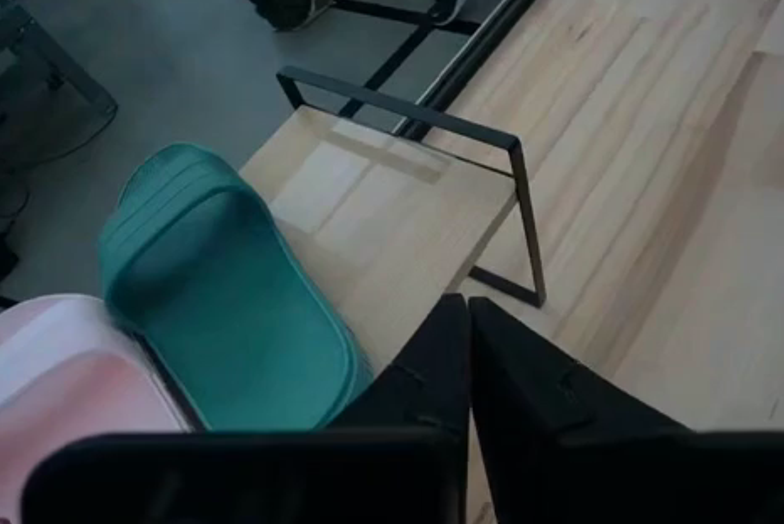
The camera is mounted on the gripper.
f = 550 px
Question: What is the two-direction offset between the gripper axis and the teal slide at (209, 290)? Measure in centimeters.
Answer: left by 12.9 cm; down by 8.2 cm

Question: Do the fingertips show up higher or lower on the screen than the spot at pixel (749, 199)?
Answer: lower

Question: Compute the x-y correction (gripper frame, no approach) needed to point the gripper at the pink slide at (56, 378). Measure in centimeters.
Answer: left by 19.0 cm; down by 10.5 cm

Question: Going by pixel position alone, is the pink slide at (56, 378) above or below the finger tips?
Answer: below

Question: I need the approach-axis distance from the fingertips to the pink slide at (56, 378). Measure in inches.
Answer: 5.1 in

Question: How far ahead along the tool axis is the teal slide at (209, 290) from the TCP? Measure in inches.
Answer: 7.1 in

